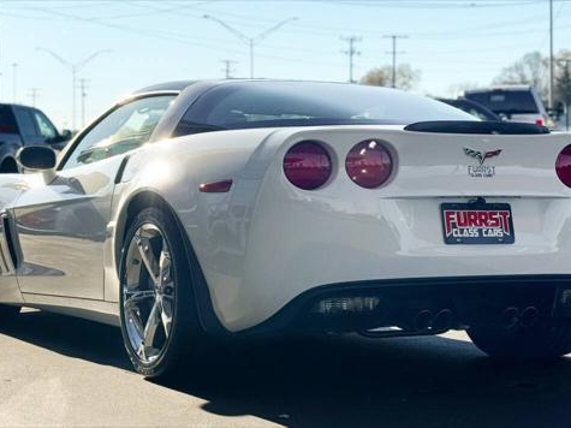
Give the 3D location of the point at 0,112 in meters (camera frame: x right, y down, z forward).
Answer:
(-4.85, -1.73, 21.01)

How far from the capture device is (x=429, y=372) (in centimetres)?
592

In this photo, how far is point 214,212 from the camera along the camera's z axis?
4.96 meters

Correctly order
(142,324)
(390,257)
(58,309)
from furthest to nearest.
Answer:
(58,309)
(142,324)
(390,257)

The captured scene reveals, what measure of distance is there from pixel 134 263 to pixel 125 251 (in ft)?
0.23

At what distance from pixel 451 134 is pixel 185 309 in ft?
4.33

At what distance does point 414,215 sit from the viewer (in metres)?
4.84

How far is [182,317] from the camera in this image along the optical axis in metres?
5.16

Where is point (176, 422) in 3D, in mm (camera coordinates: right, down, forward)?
(-427, 814, 4803)

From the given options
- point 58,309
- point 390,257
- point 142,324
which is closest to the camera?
point 390,257

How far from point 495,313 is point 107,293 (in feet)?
6.41

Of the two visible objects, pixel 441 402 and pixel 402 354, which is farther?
pixel 402 354

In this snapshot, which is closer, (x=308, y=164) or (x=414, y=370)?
(x=308, y=164)

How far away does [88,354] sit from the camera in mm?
6539

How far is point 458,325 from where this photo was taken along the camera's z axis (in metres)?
5.11

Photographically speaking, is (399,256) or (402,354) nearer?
(399,256)

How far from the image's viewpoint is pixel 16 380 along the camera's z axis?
19.0 feet

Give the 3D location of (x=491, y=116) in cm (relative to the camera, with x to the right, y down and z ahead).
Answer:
(281, -134, 1679)

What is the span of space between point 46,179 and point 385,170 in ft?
8.77

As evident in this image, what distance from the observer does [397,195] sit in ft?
15.8

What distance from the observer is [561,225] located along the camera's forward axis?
5.09 metres

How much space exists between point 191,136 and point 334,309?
112cm

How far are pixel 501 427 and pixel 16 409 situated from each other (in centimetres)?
199
